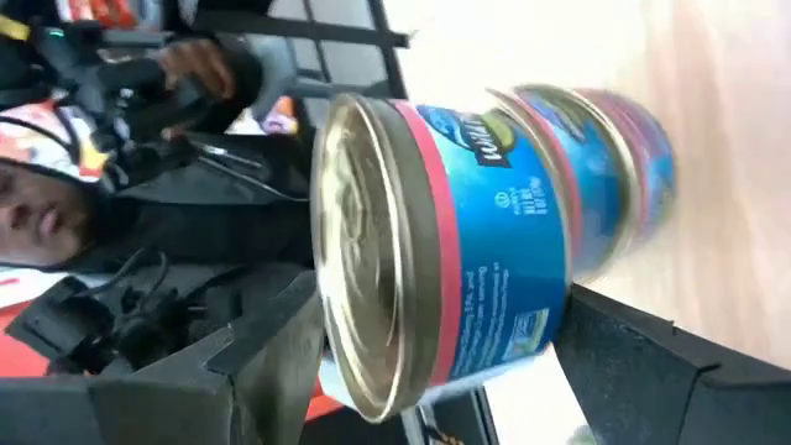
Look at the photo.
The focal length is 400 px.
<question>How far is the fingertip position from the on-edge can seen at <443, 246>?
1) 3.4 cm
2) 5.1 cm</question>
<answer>1</answer>
